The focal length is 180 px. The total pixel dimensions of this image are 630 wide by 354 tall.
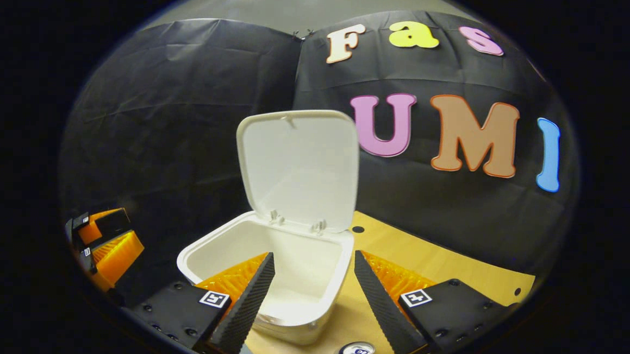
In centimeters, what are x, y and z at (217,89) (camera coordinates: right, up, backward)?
(-62.3, 66.8, -91.1)

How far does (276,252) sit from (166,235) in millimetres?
1077

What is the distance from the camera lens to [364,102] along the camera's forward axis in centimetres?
77.5

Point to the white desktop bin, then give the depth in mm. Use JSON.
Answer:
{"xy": [209, 255], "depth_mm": 199}

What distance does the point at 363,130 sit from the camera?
2.672 feet

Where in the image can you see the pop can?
(356, 352)

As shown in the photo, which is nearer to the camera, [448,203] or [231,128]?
[448,203]

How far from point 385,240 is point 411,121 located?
571 mm

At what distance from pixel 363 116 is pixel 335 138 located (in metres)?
0.677

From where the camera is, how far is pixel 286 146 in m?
0.245

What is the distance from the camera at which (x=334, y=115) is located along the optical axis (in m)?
0.208

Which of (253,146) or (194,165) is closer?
(253,146)

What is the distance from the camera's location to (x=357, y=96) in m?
0.794

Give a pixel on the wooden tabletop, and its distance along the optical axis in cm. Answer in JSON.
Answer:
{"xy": [448, 264], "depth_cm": 44.6}

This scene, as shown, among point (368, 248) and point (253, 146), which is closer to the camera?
point (253, 146)

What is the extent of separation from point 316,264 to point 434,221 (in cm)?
62.1

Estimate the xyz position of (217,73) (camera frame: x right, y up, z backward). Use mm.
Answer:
(-640, 810, -866)

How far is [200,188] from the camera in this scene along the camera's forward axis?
3.423ft

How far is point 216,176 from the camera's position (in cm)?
106.5

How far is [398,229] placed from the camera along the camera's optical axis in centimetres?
72.7
